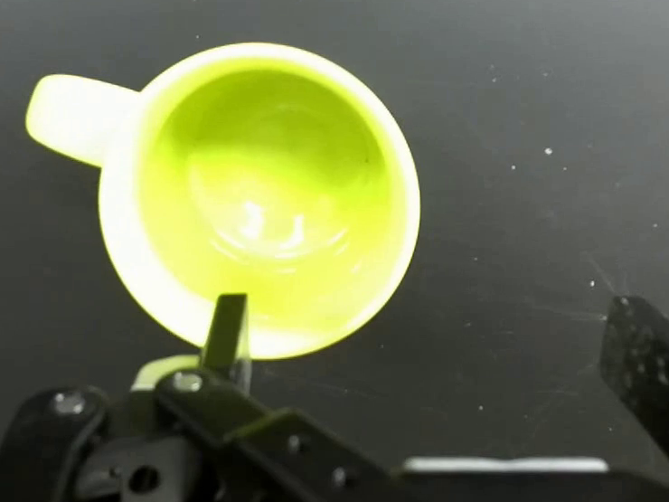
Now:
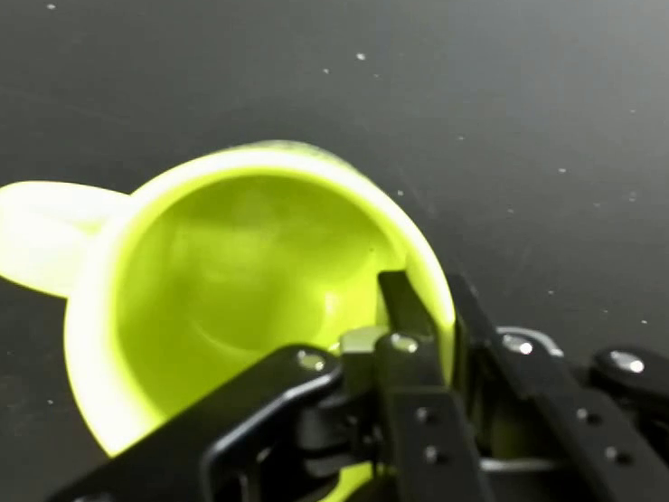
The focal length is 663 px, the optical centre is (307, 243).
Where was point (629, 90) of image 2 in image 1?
out of view
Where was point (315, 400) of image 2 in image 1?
on the gripper
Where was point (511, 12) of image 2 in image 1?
out of view
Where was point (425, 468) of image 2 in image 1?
on the gripper
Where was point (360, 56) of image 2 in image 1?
[550, 150]
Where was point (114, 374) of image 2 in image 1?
moved
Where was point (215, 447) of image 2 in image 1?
on the gripper
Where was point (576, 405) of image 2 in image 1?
on the gripper
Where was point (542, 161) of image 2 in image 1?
out of view
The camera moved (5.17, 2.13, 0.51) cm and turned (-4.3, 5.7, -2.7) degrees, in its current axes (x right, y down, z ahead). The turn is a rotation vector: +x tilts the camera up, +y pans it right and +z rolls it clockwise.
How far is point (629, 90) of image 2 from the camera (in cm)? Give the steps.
Same point in image 1: out of view, so can't triangulate
Depth ≈ 27.4 cm
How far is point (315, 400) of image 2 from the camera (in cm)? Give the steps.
Same point in image 1: it moves with the camera, so can't triangulate
Depth ≈ 11.3 cm
